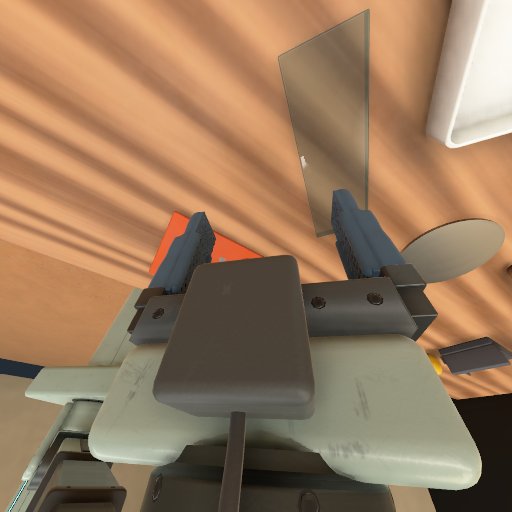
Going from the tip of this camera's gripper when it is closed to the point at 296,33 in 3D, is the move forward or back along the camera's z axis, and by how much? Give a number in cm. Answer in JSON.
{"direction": "back", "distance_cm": 2.8}

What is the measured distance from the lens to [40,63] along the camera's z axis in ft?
0.468

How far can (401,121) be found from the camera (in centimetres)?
15.6

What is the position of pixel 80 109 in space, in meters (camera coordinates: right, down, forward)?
(-0.143, -0.119, 0.161)

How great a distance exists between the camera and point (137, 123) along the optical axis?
16.6 cm

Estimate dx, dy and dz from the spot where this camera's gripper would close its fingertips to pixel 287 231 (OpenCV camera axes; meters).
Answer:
(0.028, 0.001, 0.081)

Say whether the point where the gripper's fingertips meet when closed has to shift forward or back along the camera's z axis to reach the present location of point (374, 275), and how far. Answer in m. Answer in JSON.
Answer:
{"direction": "back", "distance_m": 0.070}

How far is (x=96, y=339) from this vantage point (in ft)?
8.388

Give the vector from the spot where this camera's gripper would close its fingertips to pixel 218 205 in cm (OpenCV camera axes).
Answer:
(-5.0, -2.5, 6.1)

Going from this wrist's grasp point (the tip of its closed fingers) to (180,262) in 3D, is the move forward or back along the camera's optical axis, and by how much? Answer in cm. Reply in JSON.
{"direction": "back", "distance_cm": 4.1}

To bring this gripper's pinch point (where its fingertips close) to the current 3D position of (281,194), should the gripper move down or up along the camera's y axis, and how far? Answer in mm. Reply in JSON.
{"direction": "up", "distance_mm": 33}

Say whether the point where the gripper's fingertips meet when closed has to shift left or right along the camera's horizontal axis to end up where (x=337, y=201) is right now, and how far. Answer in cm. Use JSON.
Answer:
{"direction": "right", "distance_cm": 4.3}

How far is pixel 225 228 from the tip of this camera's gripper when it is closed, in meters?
0.095

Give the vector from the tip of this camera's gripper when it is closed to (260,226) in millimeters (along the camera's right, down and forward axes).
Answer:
(-4, -4, 78)

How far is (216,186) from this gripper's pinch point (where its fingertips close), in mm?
79

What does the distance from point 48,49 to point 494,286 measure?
0.545 metres

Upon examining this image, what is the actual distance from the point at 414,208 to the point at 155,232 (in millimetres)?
295

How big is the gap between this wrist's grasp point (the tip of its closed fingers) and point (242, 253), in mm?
112

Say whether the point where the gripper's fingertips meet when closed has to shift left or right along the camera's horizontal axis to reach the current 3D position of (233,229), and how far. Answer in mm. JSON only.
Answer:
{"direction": "left", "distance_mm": 36}

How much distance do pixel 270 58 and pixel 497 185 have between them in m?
0.234
